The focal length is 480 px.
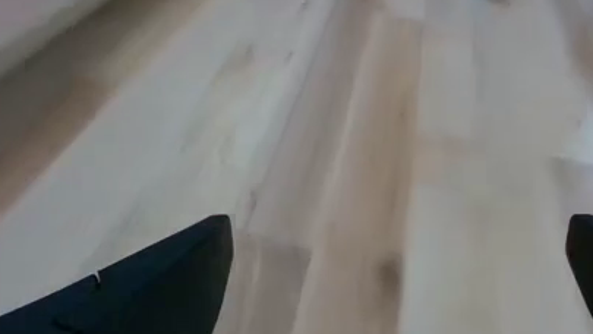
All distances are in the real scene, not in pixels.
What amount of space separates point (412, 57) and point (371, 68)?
39mm

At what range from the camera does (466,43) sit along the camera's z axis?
374 millimetres

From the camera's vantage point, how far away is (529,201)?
25.3cm

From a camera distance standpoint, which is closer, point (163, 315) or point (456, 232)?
point (163, 315)

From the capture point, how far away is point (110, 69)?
299 millimetres

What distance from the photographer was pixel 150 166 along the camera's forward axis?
0.25 m

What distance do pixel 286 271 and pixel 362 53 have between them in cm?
19.4

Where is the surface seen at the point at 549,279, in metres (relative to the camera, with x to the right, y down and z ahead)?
(0.123, 0.055, 0.217)

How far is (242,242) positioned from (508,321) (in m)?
0.12

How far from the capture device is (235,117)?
27.8cm

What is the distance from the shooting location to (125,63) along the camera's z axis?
0.996 ft

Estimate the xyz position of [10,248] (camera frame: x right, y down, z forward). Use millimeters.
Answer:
(-114, 33, 207)

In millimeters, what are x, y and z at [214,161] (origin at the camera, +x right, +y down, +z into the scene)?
(-41, -3, 251)

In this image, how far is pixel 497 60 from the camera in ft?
1.18

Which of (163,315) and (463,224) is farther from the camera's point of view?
(463,224)

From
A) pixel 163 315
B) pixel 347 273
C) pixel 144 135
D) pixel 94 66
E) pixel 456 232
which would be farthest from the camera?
pixel 94 66

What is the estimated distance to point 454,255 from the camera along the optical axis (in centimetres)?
22.2

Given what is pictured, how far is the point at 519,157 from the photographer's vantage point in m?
0.28

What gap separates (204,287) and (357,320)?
117 mm

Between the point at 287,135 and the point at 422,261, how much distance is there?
10.4 centimetres

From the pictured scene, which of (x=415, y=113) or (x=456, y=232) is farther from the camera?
(x=415, y=113)

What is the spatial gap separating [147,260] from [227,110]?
0.20 m

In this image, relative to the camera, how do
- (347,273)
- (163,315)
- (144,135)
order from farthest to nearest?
(144,135)
(347,273)
(163,315)
